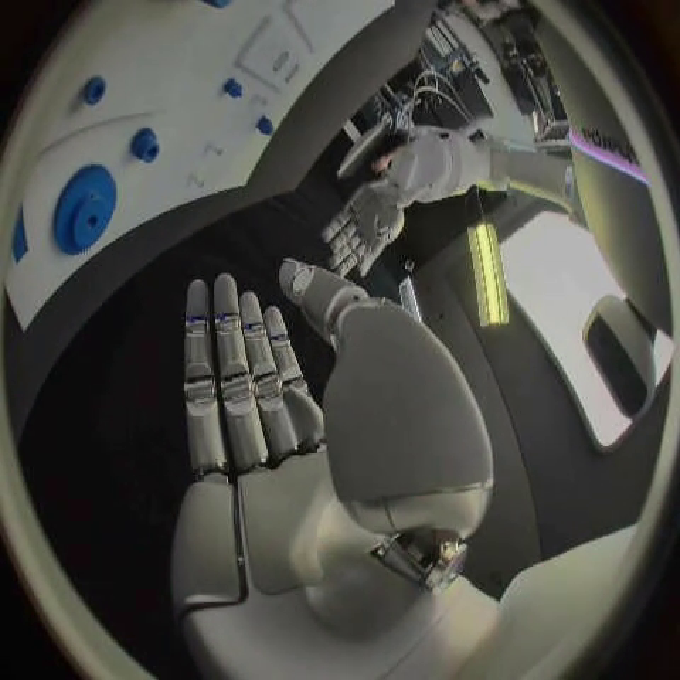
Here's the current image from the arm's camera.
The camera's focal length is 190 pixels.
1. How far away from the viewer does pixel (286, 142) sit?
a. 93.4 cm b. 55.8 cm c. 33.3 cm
c
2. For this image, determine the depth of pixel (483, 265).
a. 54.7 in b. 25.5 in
b
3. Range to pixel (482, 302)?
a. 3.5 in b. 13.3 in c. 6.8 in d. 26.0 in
d
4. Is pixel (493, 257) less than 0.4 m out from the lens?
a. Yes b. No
b
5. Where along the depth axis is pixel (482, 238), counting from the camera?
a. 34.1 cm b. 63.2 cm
b
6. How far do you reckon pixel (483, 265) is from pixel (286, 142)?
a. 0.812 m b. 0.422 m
a
